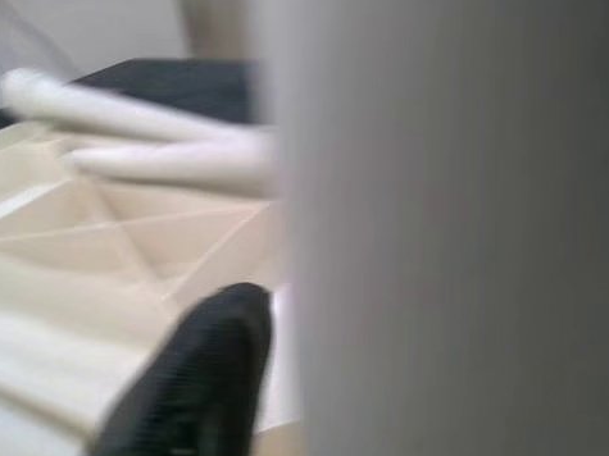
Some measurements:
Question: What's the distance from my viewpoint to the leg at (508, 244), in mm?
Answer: It's about 55mm away.

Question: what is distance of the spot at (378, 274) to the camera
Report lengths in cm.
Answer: Its depth is about 7.0cm.

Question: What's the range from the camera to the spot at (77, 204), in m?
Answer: 0.384m or so.

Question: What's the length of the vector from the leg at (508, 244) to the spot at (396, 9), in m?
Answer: 0.030m or so.

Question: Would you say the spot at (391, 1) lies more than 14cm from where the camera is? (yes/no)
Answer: no

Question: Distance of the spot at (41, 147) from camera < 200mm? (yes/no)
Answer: no

